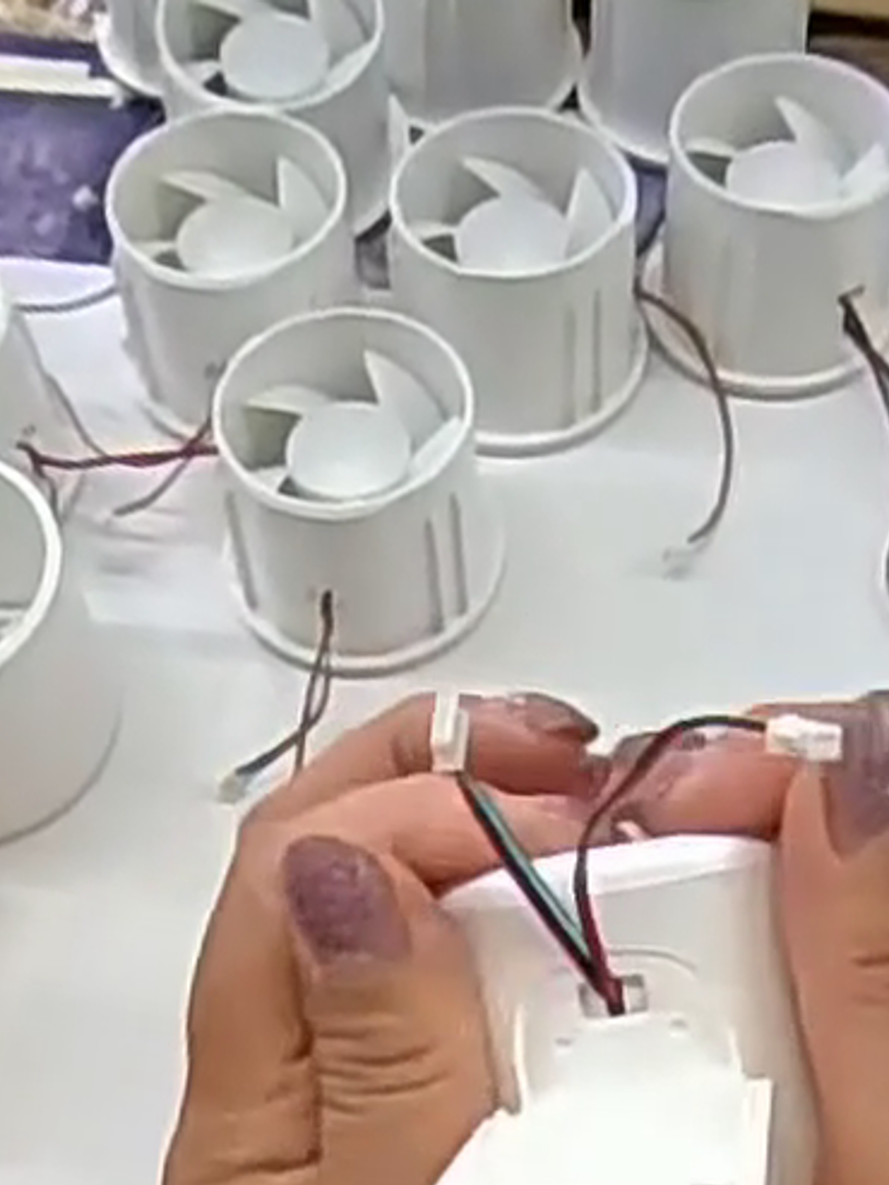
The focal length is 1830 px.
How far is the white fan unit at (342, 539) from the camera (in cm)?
37.2
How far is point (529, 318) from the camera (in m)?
0.379
